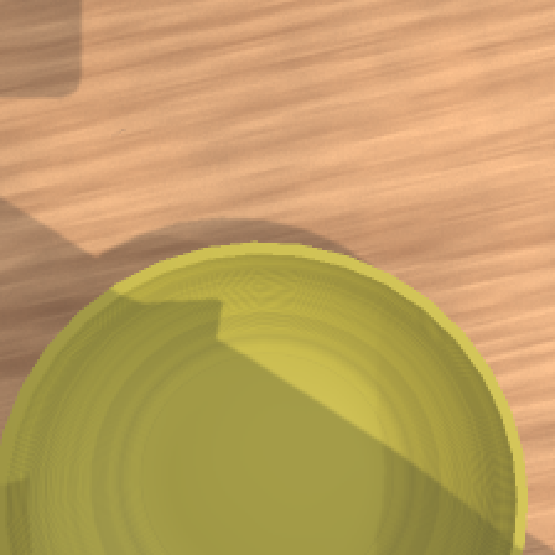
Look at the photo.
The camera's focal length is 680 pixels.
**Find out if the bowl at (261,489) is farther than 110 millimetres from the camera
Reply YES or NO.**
YES

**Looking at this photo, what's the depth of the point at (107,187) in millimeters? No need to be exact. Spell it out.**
Two hundred eleven millimetres

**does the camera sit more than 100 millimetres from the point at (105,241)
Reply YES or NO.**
YES

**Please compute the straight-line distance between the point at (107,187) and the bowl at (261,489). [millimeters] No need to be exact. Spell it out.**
One hundred three millimetres

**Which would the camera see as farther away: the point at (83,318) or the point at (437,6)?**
The point at (437,6)

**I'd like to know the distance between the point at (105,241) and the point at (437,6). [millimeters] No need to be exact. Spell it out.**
One hundred twenty-three millimetres

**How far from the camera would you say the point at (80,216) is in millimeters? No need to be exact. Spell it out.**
Two hundred twelve millimetres

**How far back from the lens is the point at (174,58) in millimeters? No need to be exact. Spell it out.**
Two hundred ten millimetres

